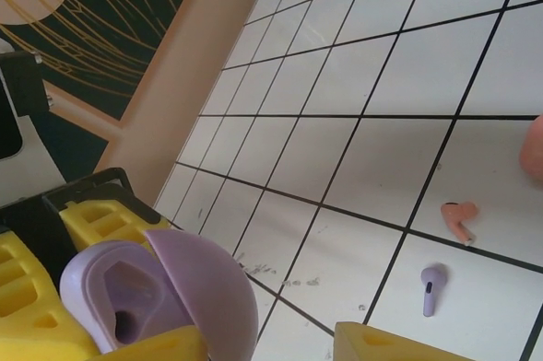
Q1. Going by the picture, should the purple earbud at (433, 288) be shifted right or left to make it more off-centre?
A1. right

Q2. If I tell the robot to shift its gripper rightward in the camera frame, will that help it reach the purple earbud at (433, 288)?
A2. yes

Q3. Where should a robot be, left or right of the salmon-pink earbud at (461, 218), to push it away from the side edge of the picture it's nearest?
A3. right

